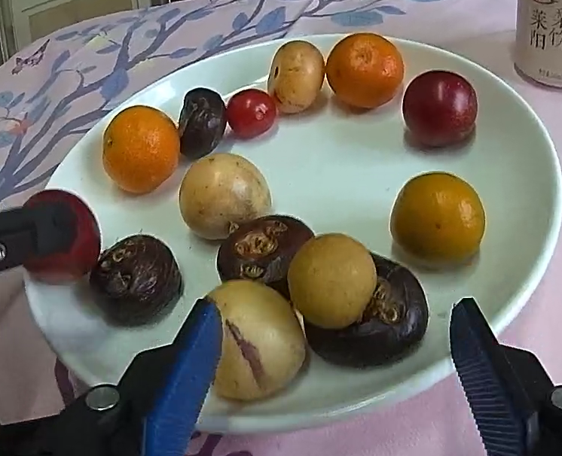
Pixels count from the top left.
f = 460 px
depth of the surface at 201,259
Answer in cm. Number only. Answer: 21.3
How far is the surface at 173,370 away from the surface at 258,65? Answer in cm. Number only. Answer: 24.8
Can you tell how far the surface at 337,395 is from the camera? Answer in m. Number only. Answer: 0.141
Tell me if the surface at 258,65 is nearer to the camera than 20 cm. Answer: no
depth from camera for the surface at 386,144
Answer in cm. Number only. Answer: 24.5
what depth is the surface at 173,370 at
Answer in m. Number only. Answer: 0.093
